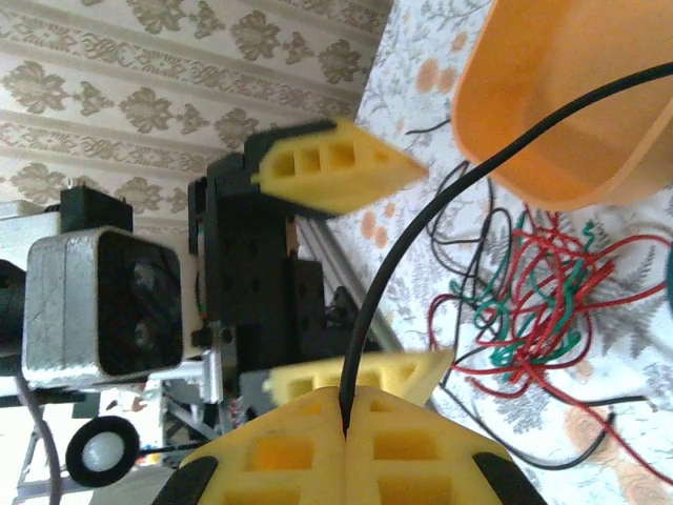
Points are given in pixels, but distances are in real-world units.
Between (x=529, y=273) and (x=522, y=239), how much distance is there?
35 mm

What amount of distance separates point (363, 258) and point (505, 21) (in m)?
0.342

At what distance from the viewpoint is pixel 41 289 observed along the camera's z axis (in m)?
0.105

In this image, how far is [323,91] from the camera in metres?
0.670

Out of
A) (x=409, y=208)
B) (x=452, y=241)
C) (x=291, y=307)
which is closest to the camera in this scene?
(x=291, y=307)

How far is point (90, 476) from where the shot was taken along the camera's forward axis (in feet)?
2.421

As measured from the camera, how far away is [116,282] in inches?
4.40

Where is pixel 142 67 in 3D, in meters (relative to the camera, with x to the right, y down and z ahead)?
(-0.276, -0.258, 0.568)

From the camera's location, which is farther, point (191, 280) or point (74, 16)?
point (74, 16)

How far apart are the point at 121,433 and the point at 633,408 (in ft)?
2.743

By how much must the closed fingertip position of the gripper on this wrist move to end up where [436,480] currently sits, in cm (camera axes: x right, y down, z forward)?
(1.3, -0.3, -3.5)

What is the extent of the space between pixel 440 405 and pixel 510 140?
26.2 cm

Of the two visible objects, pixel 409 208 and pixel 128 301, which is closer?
pixel 128 301

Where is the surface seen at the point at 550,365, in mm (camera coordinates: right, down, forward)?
(133, 72, 257)

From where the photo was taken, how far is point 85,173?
619 mm

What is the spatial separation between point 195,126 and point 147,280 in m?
0.574

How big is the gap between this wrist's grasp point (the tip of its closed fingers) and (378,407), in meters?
0.015

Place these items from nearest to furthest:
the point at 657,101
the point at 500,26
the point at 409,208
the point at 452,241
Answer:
the point at 657,101, the point at 500,26, the point at 452,241, the point at 409,208

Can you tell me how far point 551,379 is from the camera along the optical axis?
1.003ft

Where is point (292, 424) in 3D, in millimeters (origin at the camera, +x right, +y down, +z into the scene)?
(-8, 31, 73)

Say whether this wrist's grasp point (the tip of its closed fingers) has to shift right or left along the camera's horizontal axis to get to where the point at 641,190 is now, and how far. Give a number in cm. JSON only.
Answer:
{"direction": "right", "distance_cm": 17.5}

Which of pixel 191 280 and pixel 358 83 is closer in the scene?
pixel 191 280

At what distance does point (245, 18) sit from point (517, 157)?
0.452m

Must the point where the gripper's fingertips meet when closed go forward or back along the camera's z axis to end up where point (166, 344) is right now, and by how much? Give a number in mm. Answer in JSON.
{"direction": "forward", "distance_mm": 35}

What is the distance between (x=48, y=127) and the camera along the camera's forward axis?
0.571 meters

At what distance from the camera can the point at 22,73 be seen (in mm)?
527

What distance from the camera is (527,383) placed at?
0.997 ft
